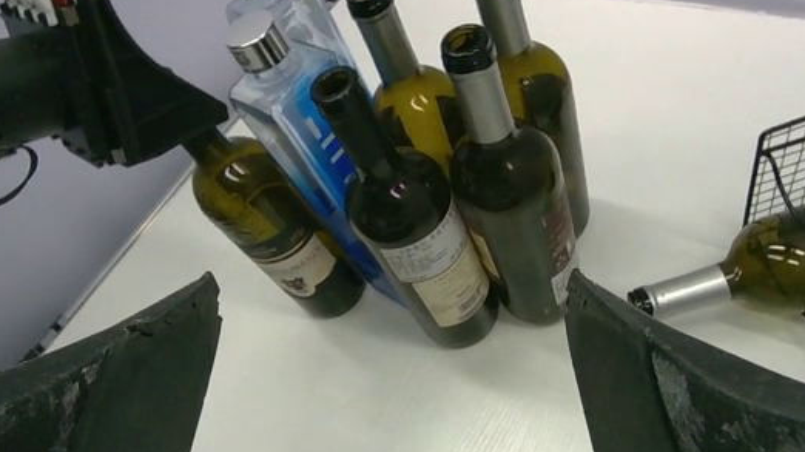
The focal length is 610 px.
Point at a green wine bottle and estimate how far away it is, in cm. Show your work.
Position in the image: (776, 269)
Opposite edges: (760, 220), (788, 310)
Size in the image = √((788 - 760)² + (310 - 220)²) = 94 px
Actual size ≈ 6.8 cm
Depth = focal length · actual size / size in the image = 610 · 6.8 / 94 = 44.1 cm
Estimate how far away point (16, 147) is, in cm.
33.6
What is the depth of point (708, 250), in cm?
51.9
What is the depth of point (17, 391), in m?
0.083
